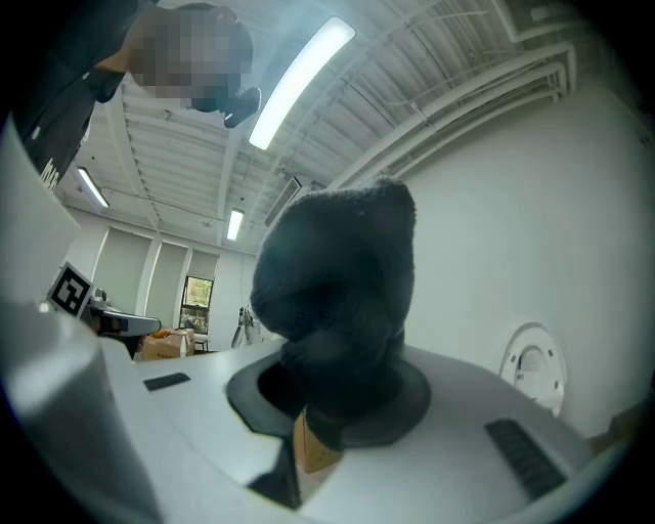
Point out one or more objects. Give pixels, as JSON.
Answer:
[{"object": "blue cloth", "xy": [333, 298]}, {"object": "raised lid", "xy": [532, 367]}]

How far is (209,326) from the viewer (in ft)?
9.332

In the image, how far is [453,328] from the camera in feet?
2.813

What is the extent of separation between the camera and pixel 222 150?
1.383 meters

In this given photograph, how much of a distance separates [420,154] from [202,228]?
414.6 centimetres

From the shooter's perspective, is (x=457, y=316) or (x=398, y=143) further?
(x=398, y=143)

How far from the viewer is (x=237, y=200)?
2.210m

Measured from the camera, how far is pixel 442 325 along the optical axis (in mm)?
923

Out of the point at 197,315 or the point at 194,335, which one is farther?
the point at 197,315

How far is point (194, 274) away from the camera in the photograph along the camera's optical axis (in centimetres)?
307.9

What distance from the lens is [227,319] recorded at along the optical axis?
313.9 centimetres

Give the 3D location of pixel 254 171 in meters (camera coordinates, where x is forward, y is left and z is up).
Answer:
(1.733, 1.005, 1.135)

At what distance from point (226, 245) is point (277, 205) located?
237.8 cm

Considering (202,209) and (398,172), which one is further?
(202,209)

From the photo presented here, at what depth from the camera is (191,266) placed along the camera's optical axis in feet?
10.092

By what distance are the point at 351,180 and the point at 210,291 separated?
3972mm

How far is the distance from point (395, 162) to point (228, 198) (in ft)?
8.003

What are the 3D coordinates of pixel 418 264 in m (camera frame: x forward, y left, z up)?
(1.194, -0.720, -0.049)
